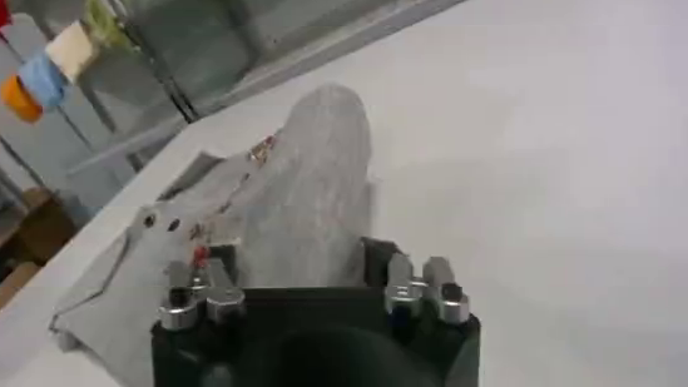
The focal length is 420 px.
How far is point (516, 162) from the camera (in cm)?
23.5
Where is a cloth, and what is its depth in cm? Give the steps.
Position in the image: (43, 80)
Edges: (28, 61), (60, 102)
Apparent span = √((60 − 28)² + (102 − 61)²) = 52 px
Real span ≈ 18.6 cm
Distance = focal length × real span / apparent span = 420 × 18.6 / 52 = 150.2 cm
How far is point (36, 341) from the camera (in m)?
0.405
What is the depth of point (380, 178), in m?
0.301
